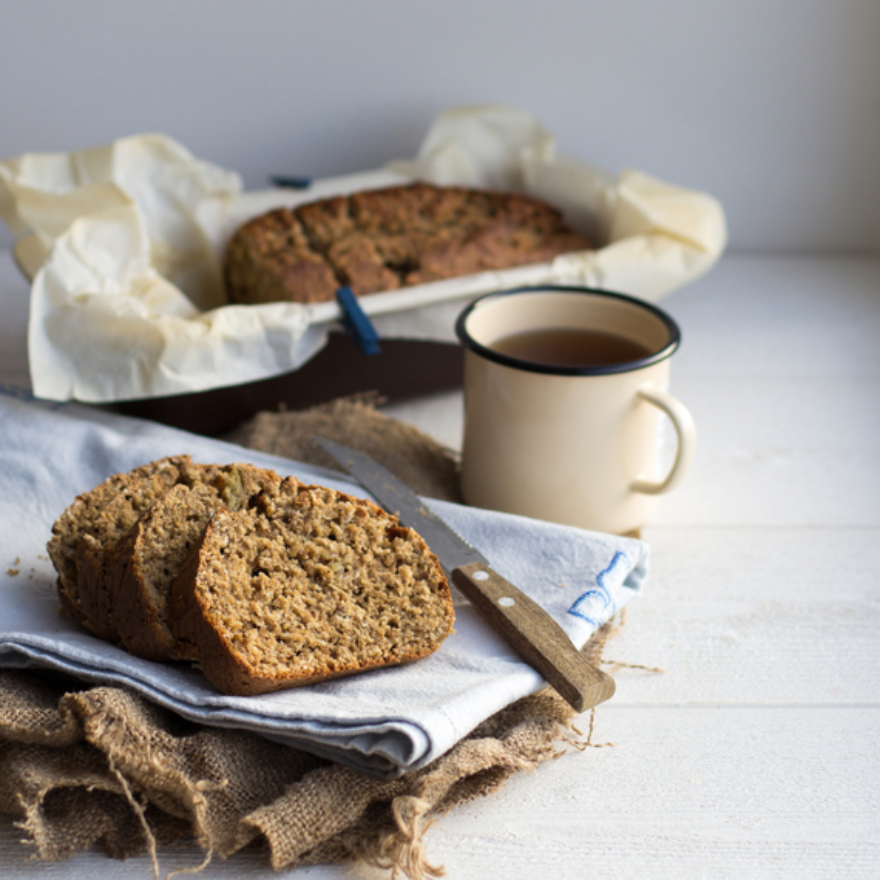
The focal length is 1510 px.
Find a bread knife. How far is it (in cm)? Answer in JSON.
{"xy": [484, 585], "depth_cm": 52.0}
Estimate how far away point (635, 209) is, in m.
0.757
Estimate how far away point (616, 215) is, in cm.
77.6
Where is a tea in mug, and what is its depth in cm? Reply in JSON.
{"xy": [572, 348], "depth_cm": 62.4}
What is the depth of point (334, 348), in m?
0.676
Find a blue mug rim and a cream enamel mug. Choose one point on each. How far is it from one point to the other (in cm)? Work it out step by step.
Blue mug rim: pixel (568, 369), depth ≈ 55.8 cm
Cream enamel mug: pixel (570, 408), depth ≈ 56.6 cm
Offset in the image plane ≈ 1.4 cm
Depth offset = 56.6 - 55.8 = 0.8 cm
Distance = √(offset in the image plane² + depth offset²) = √(1.4² + 0.8²) = 1.6 cm
